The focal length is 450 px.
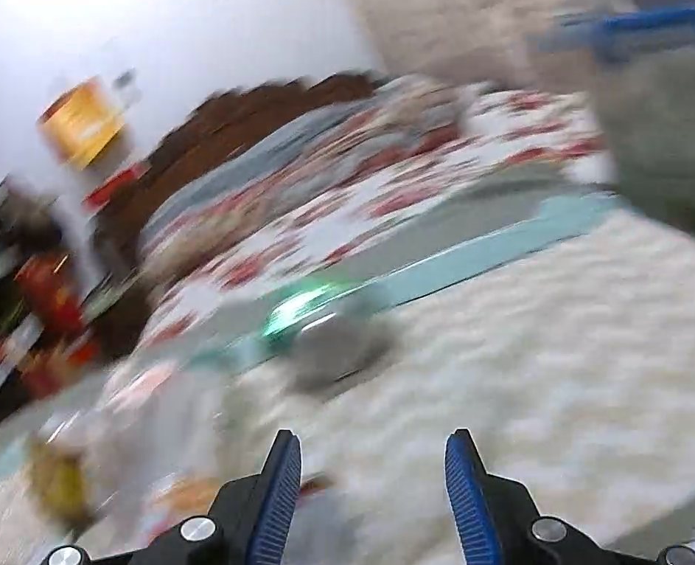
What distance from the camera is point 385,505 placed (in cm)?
19.2

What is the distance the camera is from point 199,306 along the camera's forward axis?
1028mm

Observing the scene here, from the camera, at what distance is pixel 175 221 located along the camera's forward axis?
6.159 ft

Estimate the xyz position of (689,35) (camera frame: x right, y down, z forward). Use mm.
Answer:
(294, -234, 276)

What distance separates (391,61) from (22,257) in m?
2.245

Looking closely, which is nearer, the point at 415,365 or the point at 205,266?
the point at 415,365

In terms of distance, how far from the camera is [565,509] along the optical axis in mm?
151

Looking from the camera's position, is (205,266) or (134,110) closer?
(205,266)

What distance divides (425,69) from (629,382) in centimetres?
219.8

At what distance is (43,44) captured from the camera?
2025 mm

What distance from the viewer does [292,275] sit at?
87.6 centimetres

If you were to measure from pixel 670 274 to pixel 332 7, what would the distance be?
2685 mm

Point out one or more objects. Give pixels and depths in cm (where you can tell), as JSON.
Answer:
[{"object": "zigzag bedspread", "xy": [594, 395], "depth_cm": 19.8}, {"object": "green wrapper", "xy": [310, 307]}]

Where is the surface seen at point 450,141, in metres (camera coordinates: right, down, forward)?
(0.345, -0.487, 1.491)

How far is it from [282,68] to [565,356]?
2.569 m

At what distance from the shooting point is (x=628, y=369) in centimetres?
20.1

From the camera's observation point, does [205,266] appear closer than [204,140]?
Yes

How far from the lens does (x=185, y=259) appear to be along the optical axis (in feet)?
4.917
